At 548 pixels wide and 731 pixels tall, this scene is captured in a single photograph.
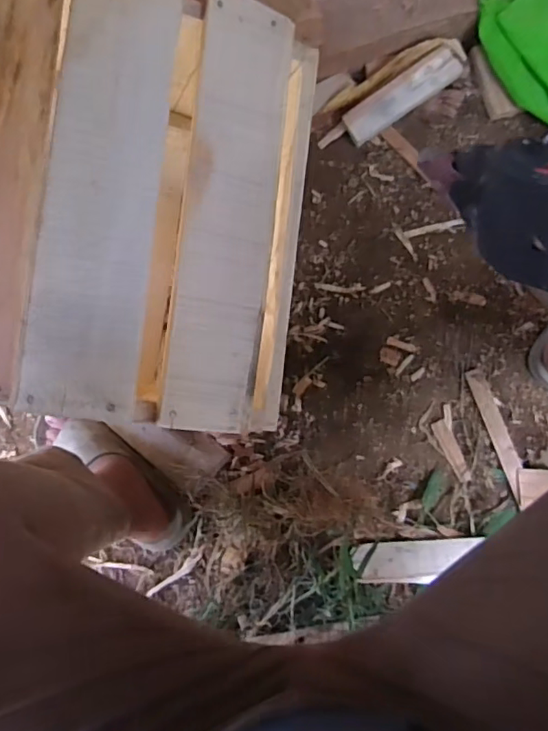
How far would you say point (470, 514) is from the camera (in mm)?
804

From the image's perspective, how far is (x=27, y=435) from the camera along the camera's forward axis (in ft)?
2.944

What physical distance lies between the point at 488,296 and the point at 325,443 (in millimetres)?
344

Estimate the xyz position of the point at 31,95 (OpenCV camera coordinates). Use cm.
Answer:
(-18.3, -20.4, 41.7)

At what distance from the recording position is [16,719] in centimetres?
38.3

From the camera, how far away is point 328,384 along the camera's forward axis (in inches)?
34.03

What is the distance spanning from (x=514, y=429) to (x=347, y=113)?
1.847 feet

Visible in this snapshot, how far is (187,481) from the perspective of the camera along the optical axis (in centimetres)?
80.8

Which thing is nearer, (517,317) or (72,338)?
(72,338)

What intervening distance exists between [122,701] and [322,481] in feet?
1.259

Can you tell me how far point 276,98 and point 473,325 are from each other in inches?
20.02

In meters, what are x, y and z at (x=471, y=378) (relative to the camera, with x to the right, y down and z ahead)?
(0.303, 0.021, 0.847)

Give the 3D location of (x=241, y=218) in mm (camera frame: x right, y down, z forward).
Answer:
(-29, -131, 491)

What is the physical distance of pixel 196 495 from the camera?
0.809m

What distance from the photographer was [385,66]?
2.914ft

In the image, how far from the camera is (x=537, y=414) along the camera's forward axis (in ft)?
2.743

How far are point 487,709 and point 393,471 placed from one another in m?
0.438

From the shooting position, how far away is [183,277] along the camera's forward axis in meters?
0.467

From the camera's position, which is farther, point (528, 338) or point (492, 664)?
point (528, 338)

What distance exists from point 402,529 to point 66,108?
2.158 feet
